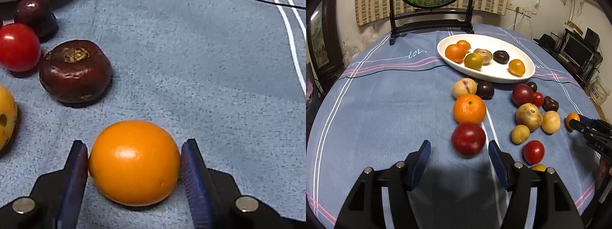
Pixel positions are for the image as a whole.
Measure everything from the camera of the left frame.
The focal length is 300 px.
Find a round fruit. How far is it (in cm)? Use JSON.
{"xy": [135, 163], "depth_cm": 10.7}
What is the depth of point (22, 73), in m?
0.18
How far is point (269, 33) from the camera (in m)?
0.20
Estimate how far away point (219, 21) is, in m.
0.21
